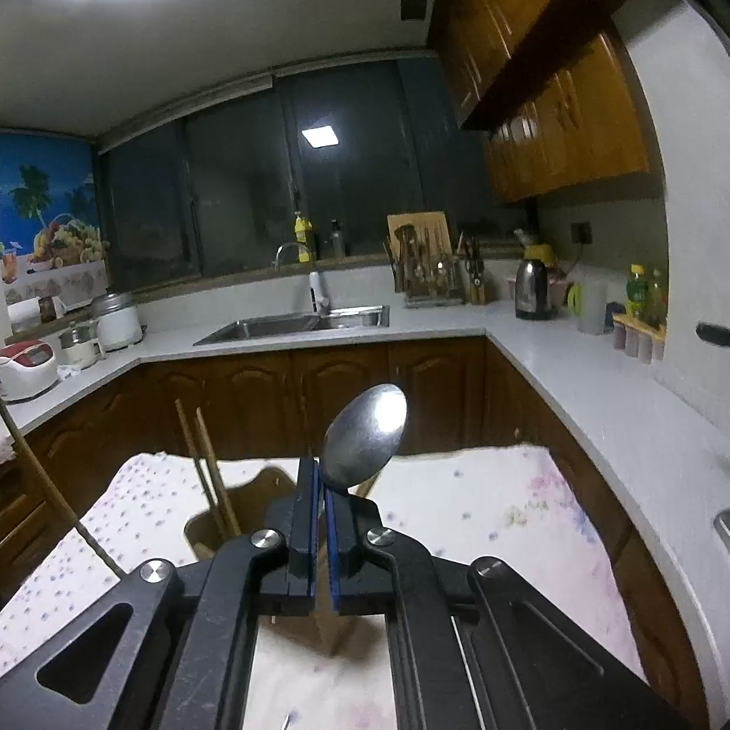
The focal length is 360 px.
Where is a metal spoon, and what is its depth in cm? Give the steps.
Pixel: (364, 436)
Opposite edges: (324, 482), (402, 392)
Span in the image = sqrt((402 - 324)^2 + (482 - 392)^2) = 119 px
Physical span: about 3.5 cm
Depth = focal length * physical span / span in the image = 360 * 3.5 / 119 = 10.6 cm
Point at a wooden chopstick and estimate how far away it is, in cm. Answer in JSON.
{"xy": [210, 464], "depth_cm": 33.5}
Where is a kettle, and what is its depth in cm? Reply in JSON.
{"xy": [531, 287], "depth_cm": 105.8}
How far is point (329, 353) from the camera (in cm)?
125.3
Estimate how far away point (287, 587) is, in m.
0.07
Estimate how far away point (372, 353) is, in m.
1.23
